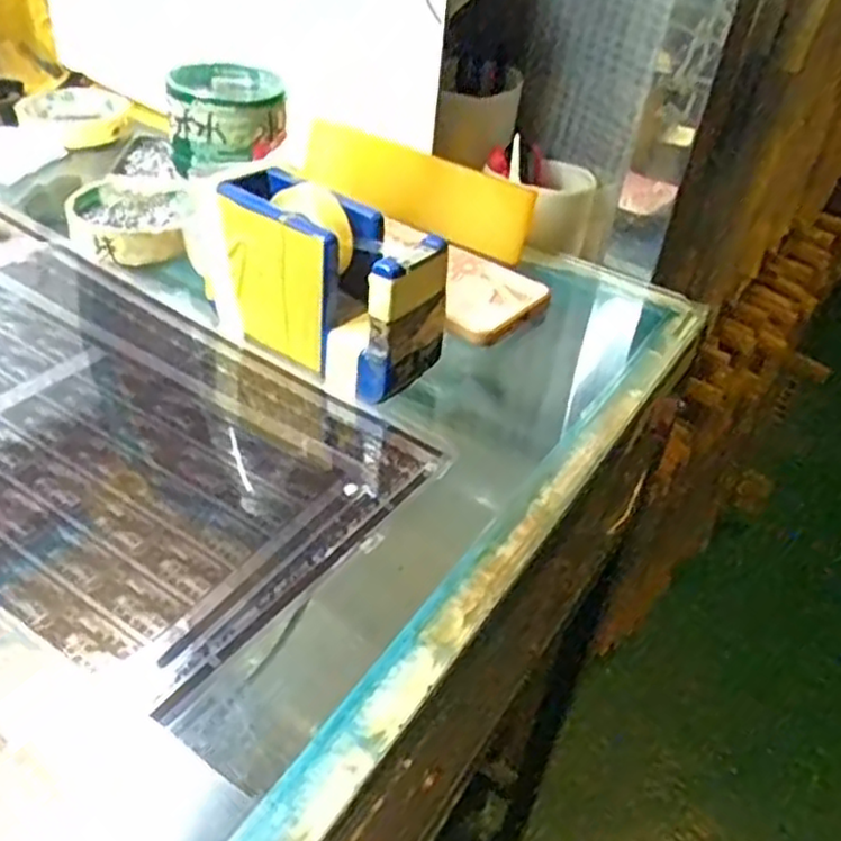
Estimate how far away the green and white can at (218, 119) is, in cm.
45.6
